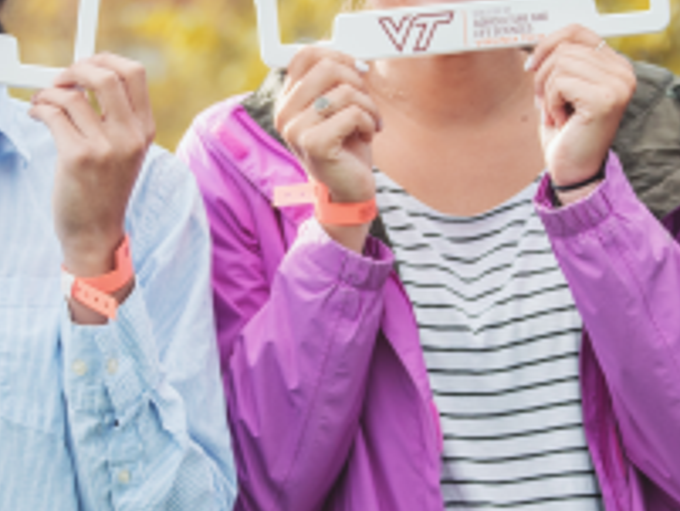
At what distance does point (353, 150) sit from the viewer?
3225 mm

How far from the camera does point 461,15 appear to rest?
3.29 m

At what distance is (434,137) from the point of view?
11.5ft

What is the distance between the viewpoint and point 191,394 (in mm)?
3087

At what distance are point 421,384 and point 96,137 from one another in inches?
24.4

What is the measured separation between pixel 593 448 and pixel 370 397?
1.12 feet

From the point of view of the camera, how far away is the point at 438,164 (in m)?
3.48

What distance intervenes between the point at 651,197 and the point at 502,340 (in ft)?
1.09

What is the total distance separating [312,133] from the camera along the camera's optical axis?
315 cm

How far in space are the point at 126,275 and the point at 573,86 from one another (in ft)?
2.35

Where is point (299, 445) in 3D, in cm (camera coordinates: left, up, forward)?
(6, -28, 318)

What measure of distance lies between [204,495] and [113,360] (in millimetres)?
235

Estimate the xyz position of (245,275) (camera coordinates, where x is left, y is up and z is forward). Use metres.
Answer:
(0.15, -0.03, 3.41)

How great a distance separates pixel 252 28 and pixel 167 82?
6251 mm

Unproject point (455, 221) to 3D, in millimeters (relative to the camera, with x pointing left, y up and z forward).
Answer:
(-180, 53, 3386)

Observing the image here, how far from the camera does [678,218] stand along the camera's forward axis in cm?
343

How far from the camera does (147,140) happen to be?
10.0ft

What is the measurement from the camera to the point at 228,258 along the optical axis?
3.41 metres
